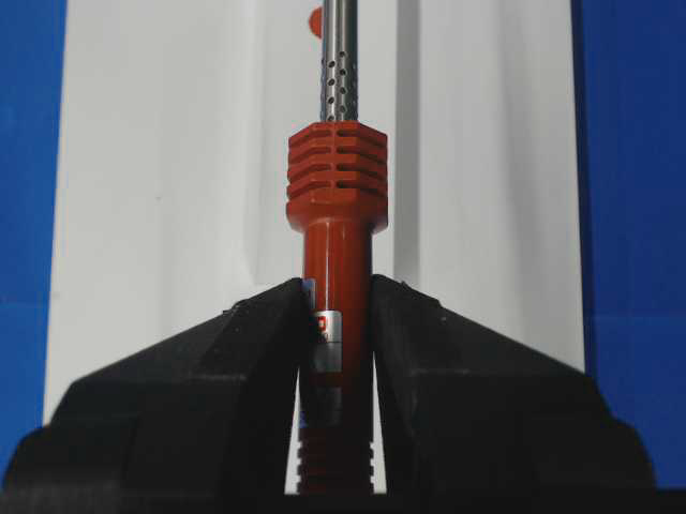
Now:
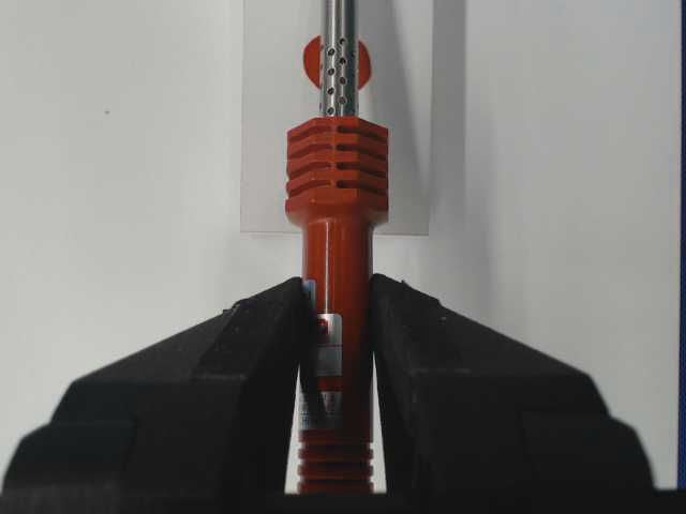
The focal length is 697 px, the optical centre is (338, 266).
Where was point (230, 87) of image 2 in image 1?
[252, 184]
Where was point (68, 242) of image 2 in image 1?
[126, 295]
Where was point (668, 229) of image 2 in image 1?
[574, 293]
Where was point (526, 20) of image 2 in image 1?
[467, 141]
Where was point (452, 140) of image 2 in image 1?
[414, 225]
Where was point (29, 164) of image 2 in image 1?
[100, 237]
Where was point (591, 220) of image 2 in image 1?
[517, 285]
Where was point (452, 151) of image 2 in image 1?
[414, 233]
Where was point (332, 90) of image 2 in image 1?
moved
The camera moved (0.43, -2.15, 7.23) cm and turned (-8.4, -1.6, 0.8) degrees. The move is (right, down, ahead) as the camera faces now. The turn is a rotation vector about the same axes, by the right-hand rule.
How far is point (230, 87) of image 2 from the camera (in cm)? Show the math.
In image 1: (252, 184)
Lens distortion: small
Corrected for the turn = (252, 184) rotated by (8.4, 1.6, -0.8) degrees = (268, 79)
Shift in x = 268 - 230 = 38 px
Pixels from centre = 268 - 338 = -70 px
Depth = (focal length · move right - pixels from centre · move ahead) / shift = (697 · 0.43 - (-70) · 7.23) / 38 = (299.71 - (-506.1)) / 38 = 805.81 / 38 = 21.2 cm
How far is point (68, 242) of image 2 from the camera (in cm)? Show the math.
In image 1: (126, 295)
Lens distortion: small
Corrected for the turn = (126, 295) rotated by (8.4, 1.6, -0.8) degrees = (146, 196)
Shift in x = 146 - 68 = 78 px
Pixels from centre = 146 - 338 = -192 px
Depth = (focal length · move right - pixels from centre · move ahead) / shift = (697 · 0.43 - (-192) · 7.23) / 78 = (299.71 - (-1388.16)) / 78 = 1687.87 / 78 = 21.6 cm
